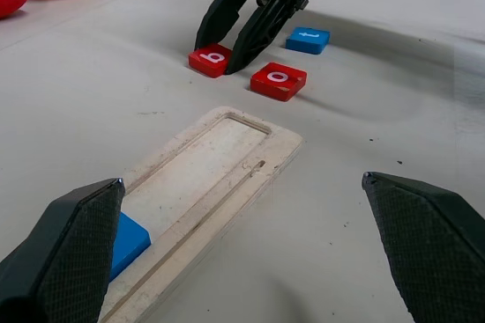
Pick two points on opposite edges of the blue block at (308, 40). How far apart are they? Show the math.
Physical span ≈ 3.1 cm
Opposite edges: (289, 37), (327, 43)
Apparent span = √((327 - 289)² + (43 - 37)²) = 38 px
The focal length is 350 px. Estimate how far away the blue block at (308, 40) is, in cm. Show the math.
Depth = focal length × physical span / apparent span = 350 × 3.1 / 38 = 28.6 cm
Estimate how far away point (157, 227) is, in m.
0.157
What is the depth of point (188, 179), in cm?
17.9
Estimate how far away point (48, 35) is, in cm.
31.8
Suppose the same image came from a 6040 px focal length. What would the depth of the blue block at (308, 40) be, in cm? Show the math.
Depth = focal length × physical span / apparent span = 6040 × 3.1 / 38 = 492.7 cm
